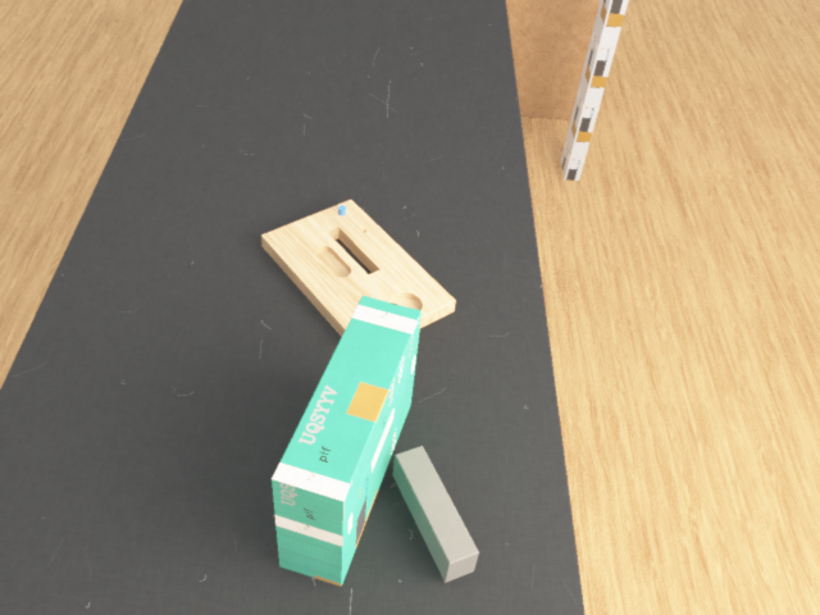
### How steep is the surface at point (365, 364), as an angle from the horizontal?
0°

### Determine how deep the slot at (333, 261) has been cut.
0.008 m

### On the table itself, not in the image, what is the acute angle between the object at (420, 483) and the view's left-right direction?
66°

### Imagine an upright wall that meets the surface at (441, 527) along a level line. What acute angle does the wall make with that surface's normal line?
1°

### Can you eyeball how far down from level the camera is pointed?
46°

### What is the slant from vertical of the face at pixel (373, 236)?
89°

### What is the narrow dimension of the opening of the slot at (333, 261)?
0.020 m

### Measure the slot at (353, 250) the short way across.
0.015 m

